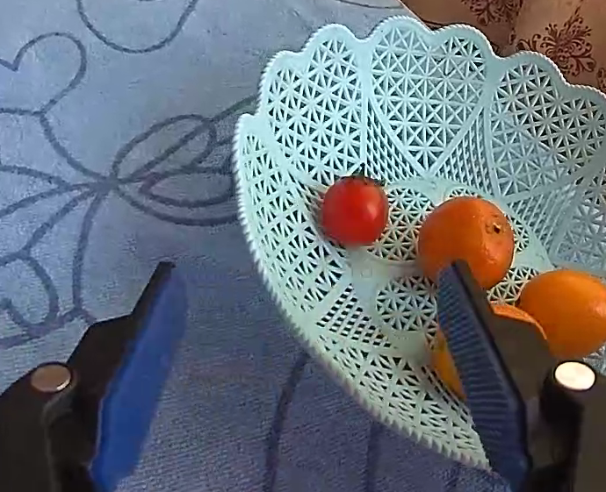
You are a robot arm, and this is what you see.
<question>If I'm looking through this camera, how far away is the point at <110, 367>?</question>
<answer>Roughly 3.2 inches from the viewpoint.</answer>
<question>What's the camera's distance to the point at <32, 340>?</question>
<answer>Estimated at 6.6 inches.</answer>
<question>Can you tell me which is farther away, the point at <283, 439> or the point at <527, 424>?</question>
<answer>The point at <283, 439>, it's more distant.</answer>
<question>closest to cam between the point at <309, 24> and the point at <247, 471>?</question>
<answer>That's the point at <247, 471>.</answer>
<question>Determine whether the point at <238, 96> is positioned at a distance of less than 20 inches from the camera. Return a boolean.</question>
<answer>true</answer>
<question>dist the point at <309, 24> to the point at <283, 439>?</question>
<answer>It comes to 9.7 inches.</answer>
